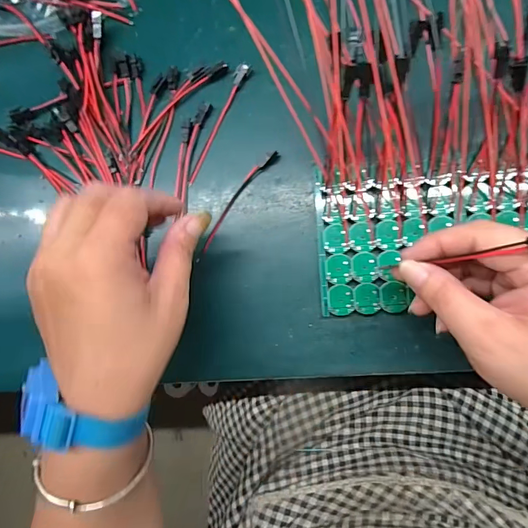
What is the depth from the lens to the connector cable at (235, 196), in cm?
28.9
